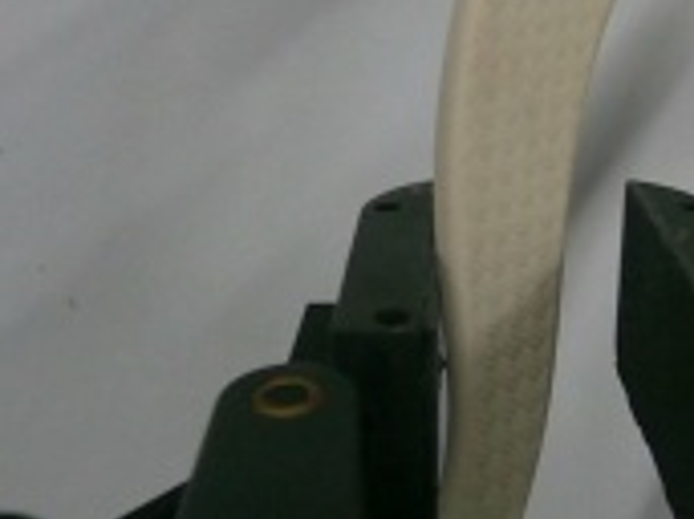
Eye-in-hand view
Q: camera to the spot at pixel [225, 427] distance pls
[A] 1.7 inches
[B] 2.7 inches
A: [B] 2.7 inches
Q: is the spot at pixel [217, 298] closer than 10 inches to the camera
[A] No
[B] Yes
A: [B] Yes
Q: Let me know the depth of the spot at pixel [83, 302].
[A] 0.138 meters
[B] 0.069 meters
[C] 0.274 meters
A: [A] 0.138 meters
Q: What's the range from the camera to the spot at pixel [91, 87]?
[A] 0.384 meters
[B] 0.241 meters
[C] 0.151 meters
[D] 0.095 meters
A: [C] 0.151 meters
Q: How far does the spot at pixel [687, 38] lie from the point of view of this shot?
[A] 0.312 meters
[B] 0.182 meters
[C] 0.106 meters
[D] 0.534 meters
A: [B] 0.182 meters
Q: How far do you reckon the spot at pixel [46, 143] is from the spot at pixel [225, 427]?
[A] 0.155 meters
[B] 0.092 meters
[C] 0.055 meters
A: [B] 0.092 meters
